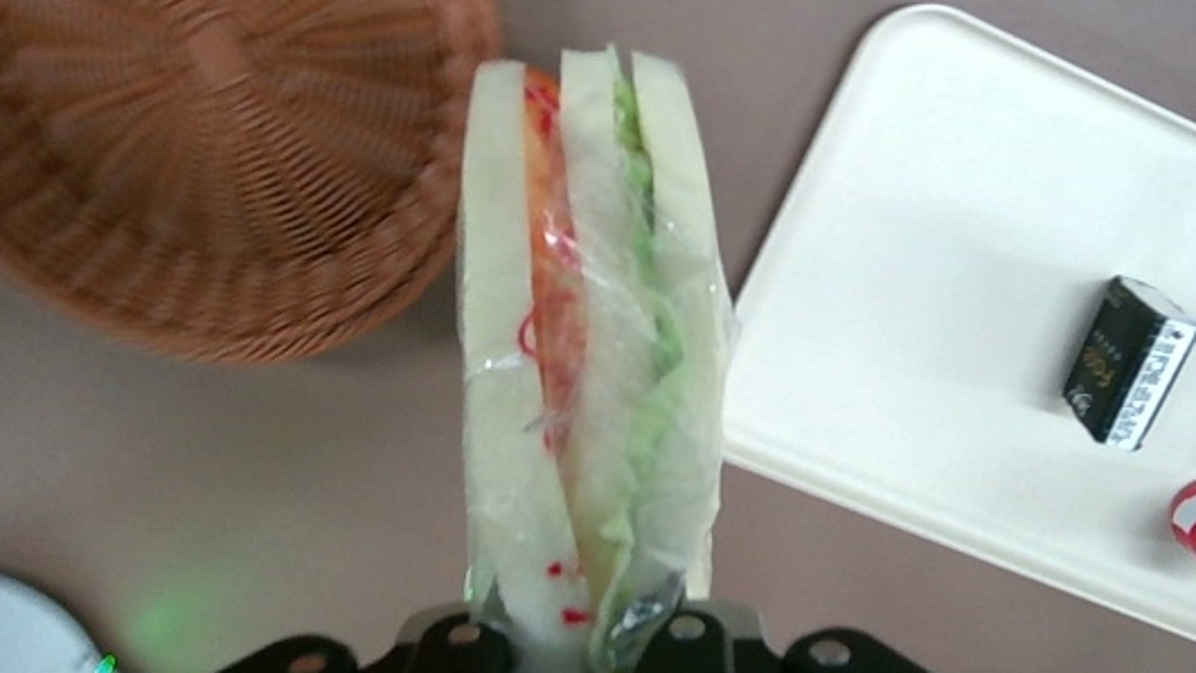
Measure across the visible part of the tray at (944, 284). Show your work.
Physical size: about 27.5 cm
Opposite edges: (987, 561), (1195, 126)
Size in the image = sqrt((1195 - 987)^2 + (561 - 126)^2) = 482 px
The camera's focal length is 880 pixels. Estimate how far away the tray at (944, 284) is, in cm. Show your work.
Depth = focal length * physical size / size in the image = 880 * 27.5 / 482 = 50.2 cm
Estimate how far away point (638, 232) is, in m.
0.129
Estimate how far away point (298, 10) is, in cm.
41.3
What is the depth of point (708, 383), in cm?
12.6
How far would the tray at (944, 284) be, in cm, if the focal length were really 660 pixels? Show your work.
Depth = focal length * physical size / size in the image = 660 * 27.5 / 482 = 37.7 cm
